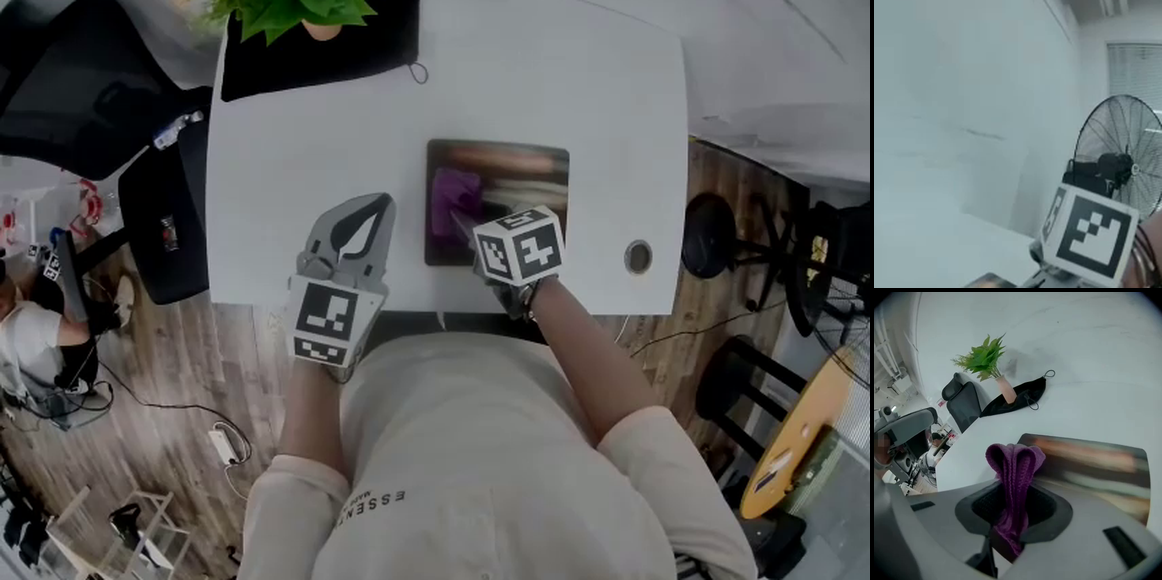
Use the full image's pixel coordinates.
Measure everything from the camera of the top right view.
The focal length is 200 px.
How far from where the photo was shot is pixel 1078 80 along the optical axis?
232.5 centimetres

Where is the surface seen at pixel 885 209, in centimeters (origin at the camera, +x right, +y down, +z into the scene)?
(-34.0, 16.8, 43.7)

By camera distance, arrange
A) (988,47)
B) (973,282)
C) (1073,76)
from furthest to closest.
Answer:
(1073,76)
(988,47)
(973,282)

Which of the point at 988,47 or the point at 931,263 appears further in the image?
the point at 988,47

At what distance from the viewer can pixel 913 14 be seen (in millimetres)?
517

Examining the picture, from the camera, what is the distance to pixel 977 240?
0.501m

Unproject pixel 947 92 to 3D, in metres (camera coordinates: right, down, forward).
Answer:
(-0.213, -0.174, 0.641)

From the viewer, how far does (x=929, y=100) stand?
0.575 m

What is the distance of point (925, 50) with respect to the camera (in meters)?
0.559

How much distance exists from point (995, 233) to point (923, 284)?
0.344m

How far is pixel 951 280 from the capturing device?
0.295 m

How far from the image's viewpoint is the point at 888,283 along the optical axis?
224 millimetres

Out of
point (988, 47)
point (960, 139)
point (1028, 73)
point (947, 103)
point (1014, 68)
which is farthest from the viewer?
point (1028, 73)

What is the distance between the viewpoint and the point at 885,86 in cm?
43.9

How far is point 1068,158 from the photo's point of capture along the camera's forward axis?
7.105 ft

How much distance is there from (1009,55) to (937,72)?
0.485 m

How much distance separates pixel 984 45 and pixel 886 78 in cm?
48.5

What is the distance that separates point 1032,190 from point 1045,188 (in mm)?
283

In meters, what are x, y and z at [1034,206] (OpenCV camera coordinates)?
(0.135, 0.432, 1.483)

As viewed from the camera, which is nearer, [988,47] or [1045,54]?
[988,47]

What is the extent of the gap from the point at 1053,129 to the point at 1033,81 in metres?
0.485

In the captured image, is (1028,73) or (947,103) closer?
(947,103)

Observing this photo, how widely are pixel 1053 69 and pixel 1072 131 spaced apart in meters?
0.765
